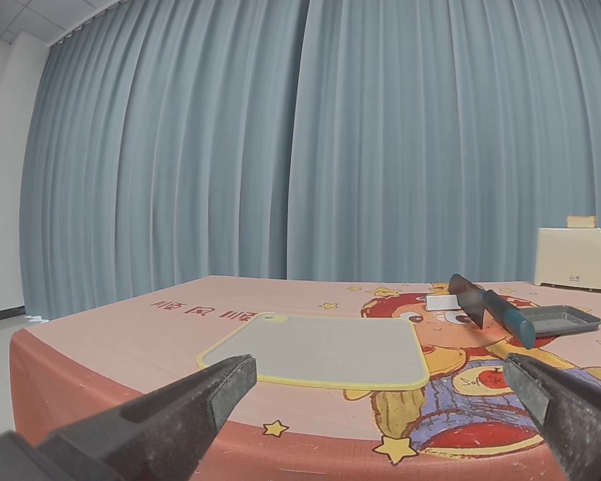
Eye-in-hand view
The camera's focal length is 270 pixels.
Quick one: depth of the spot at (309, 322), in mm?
414 mm
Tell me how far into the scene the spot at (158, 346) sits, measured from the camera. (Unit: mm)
330 mm
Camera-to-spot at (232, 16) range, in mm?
1320 mm
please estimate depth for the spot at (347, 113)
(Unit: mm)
1167 mm
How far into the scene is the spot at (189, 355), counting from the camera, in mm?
311 mm
